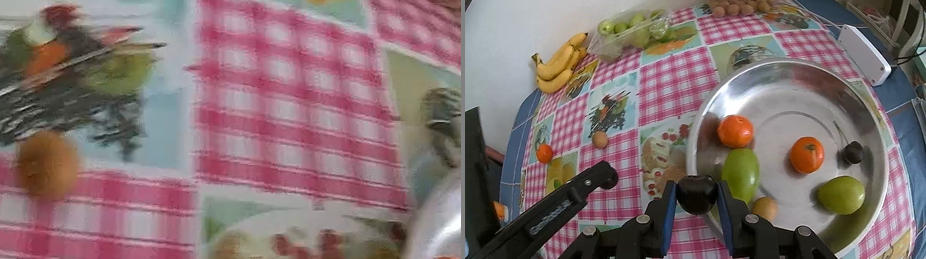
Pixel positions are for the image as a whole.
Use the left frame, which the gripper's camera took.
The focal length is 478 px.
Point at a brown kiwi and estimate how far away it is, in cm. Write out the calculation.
Location: (47, 164)
Opposite edges: (47, 131), (47, 202)
Size in pixels = 202 − 131 = 71 px
Real size ≈ 2.6 cm
Distance = focal length × real size / size in pixels = 478 × 2.6 / 71 = 17.5 cm
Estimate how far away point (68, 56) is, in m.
0.209
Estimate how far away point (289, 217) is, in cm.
21.1
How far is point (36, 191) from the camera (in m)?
0.165
